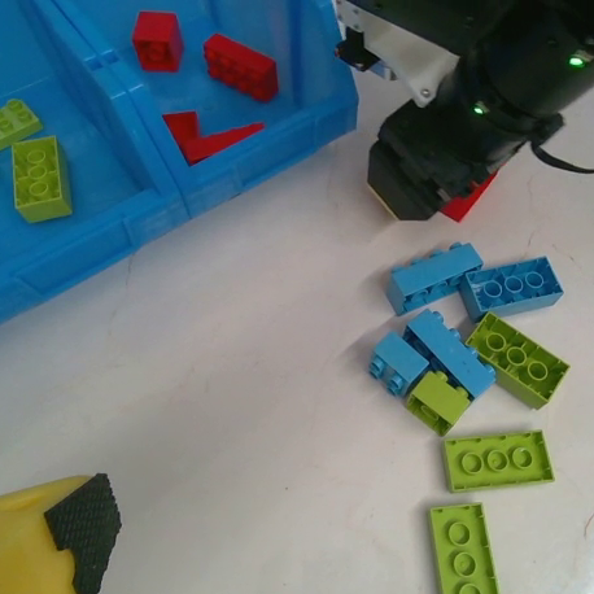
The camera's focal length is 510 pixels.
Starting above the lime green brick at (39,162), does the gripper need to move left in the image to reach the light blue brick at (423,282)?
Answer:
no
Sweeping the light blue brick at (423,282) closer to the lime green brick at (39,162): fingers go on which side of the light blue brick at (423,282), left or right, in the camera view?
Answer:
right
Which is safer from a crop that removes the top part of the photo, the lime green brick at (39,162) or the light blue brick at (423,282)?
Answer:
the light blue brick
